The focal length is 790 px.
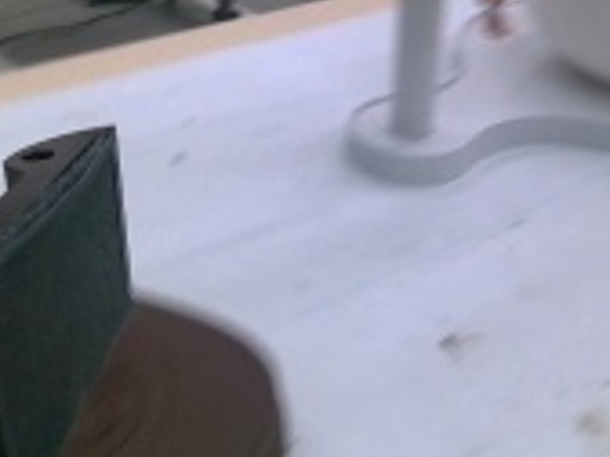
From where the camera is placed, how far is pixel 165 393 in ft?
0.70

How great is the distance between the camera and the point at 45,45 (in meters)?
1.91

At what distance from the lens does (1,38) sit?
1.93 metres

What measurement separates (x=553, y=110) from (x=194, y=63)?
7.70 inches

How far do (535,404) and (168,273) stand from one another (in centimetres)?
13.7

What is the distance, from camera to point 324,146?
36.7 cm

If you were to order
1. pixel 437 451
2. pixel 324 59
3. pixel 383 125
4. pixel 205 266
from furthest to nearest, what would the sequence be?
pixel 324 59
pixel 383 125
pixel 205 266
pixel 437 451

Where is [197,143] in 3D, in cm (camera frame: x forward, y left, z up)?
(36.8, 4.9, 4.0)

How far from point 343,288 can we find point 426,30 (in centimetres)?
11.5

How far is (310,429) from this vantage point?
0.787ft

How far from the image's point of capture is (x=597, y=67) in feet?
1.22

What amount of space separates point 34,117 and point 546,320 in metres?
0.26

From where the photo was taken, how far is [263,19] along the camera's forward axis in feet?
1.60

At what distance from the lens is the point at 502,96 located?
0.38 metres

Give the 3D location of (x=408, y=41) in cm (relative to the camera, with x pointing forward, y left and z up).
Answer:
(32.6, -4.4, 7.9)

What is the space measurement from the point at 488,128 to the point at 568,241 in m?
0.07

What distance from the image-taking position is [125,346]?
22.6cm

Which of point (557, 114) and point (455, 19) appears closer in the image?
point (557, 114)

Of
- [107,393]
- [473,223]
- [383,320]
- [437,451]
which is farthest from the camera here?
[473,223]

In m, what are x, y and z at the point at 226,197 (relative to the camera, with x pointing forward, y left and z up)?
(0.333, 0.032, 0.013)

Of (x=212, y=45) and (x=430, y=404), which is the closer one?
(x=430, y=404)

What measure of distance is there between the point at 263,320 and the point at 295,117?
141mm

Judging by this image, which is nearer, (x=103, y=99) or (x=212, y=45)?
(x=103, y=99)
